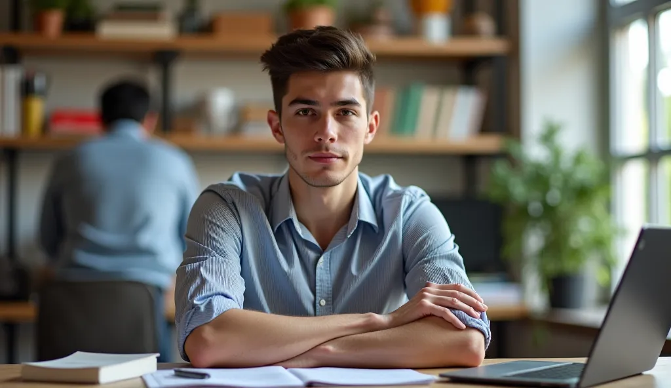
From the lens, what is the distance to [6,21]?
4.09 meters

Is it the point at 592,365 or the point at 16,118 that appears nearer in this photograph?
the point at 592,365

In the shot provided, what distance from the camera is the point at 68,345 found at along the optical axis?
8.90 feet

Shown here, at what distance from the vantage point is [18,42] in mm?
3809

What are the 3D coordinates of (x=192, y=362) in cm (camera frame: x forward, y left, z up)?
(157, 26, -31)

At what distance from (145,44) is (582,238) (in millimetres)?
2086

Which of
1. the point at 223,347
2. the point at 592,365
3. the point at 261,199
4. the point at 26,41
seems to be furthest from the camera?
the point at 26,41

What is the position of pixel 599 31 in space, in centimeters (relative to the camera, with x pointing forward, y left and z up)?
(394, -122, 75)

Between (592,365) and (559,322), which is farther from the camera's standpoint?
(559,322)

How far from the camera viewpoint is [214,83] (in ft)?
13.7

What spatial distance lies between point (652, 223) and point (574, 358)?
6.76 ft

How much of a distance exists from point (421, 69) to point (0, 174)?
83.3 inches

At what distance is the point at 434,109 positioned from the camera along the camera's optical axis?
3.96 m

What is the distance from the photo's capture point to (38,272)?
403 centimetres

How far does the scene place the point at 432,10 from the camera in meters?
3.96

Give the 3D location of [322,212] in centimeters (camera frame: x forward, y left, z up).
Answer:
(197, 3, -4)

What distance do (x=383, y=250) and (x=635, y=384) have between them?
67cm

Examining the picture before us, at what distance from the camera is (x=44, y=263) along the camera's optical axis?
403cm

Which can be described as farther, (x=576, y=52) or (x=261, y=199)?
(x=576, y=52)

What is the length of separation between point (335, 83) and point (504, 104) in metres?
2.36

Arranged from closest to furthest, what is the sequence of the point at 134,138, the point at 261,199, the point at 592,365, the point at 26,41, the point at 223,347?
the point at 592,365, the point at 223,347, the point at 261,199, the point at 134,138, the point at 26,41

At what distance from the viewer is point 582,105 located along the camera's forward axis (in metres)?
3.92

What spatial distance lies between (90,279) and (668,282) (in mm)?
2249
